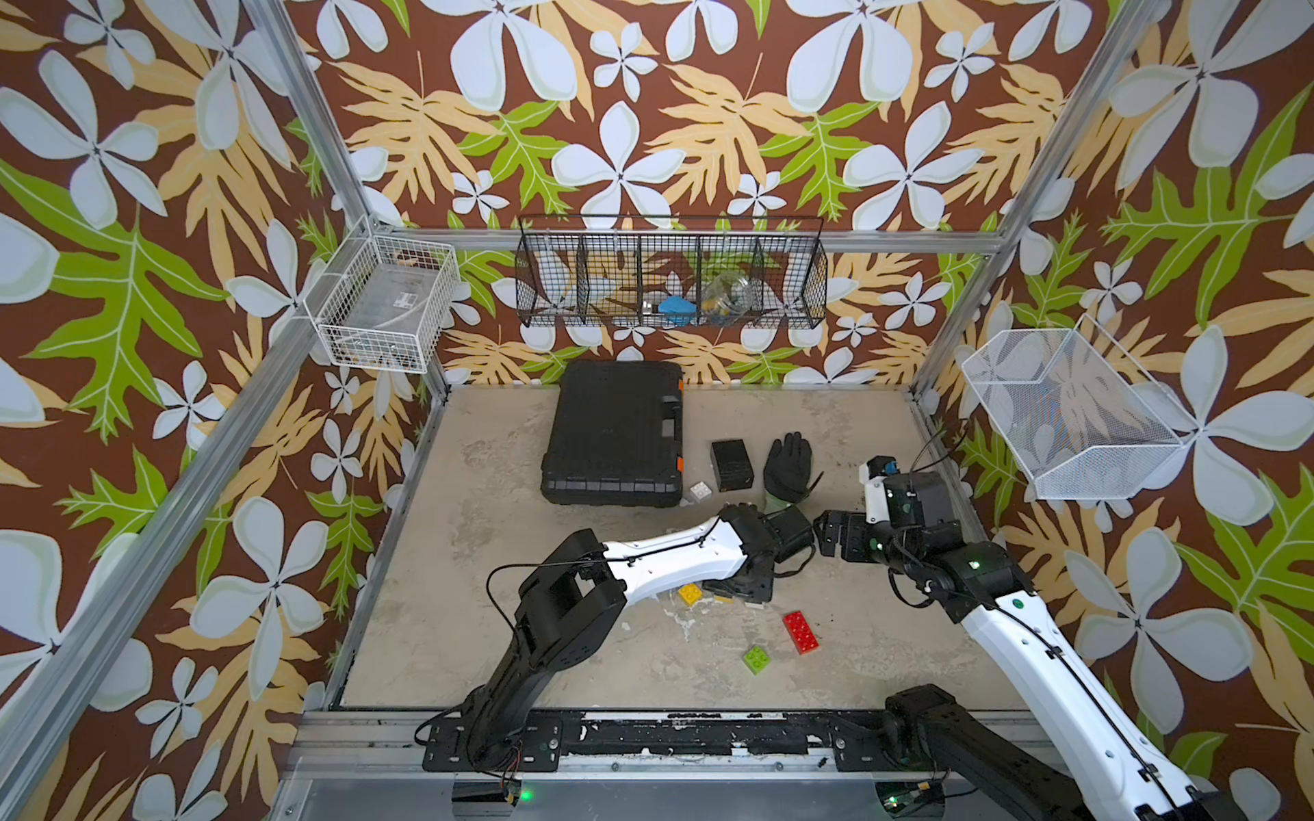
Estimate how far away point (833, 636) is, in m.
0.861
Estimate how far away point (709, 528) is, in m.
0.592
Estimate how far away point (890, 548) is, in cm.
62.5
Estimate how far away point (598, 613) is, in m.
0.476
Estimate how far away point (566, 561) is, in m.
0.517
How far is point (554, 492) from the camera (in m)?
0.969
